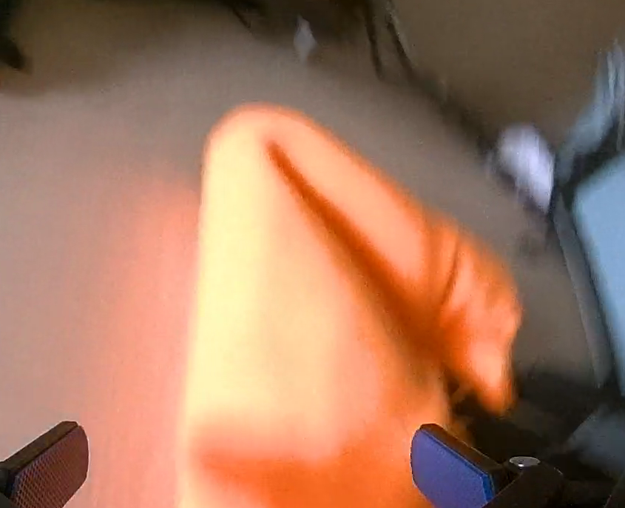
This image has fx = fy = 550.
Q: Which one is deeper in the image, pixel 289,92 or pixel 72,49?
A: pixel 289,92
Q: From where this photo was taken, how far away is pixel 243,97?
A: 34.6cm
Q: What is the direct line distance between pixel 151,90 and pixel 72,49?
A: 5.7cm
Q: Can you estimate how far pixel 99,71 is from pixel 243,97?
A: 9.5cm
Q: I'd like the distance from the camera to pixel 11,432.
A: 18.7cm
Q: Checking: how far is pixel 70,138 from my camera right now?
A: 26.3cm
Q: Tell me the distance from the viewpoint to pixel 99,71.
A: 29.5cm
